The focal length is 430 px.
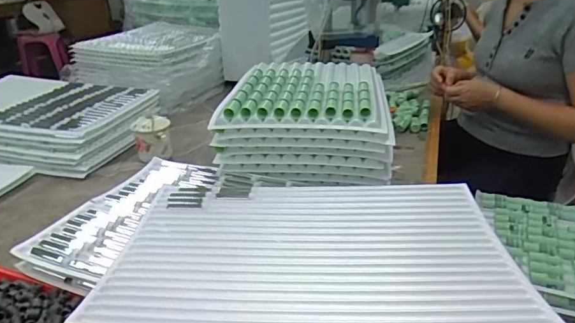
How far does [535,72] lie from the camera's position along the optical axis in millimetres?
995

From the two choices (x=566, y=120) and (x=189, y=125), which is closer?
(x=566, y=120)

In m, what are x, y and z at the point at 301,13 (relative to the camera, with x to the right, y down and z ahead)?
(0.052, -0.531, 1.561)

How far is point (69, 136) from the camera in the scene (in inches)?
37.12

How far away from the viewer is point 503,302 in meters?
0.462

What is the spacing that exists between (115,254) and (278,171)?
30.6cm

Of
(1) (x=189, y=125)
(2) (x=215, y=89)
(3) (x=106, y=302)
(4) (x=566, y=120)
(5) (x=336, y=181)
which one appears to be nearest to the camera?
(3) (x=106, y=302)

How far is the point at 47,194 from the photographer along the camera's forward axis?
89.9 centimetres

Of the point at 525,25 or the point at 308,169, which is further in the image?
the point at 525,25

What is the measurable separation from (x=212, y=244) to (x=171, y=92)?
0.803m

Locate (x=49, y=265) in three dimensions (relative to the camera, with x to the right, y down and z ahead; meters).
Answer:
(-0.302, 0.132, 0.561)

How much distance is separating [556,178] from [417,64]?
70.4 cm

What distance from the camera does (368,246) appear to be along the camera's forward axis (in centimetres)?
57.5

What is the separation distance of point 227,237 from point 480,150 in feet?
2.692

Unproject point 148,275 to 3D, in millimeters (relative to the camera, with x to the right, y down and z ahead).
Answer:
(-164, 136, 520)

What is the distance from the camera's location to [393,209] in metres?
0.649

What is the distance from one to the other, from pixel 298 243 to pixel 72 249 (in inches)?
11.70

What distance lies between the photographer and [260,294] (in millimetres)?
488

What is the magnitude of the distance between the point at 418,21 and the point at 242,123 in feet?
6.267

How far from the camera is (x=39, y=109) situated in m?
1.070

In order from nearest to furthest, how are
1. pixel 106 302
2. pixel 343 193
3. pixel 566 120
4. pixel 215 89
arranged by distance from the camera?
1. pixel 106 302
2. pixel 343 193
3. pixel 566 120
4. pixel 215 89

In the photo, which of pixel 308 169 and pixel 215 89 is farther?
pixel 215 89

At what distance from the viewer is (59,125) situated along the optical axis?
0.973 meters
